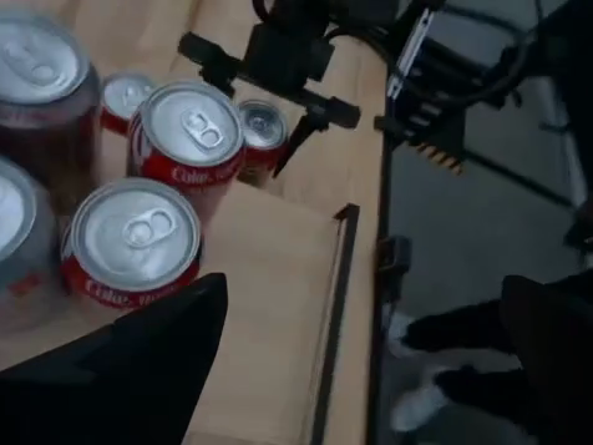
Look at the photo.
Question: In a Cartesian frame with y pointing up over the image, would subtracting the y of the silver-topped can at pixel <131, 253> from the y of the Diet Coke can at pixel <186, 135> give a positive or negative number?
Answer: Positive

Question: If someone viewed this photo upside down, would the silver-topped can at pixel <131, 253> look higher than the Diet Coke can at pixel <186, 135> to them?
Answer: Yes

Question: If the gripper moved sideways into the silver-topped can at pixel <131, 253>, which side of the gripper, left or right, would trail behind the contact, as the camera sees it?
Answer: Right

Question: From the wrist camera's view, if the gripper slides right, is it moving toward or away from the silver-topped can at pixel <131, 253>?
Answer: Away from

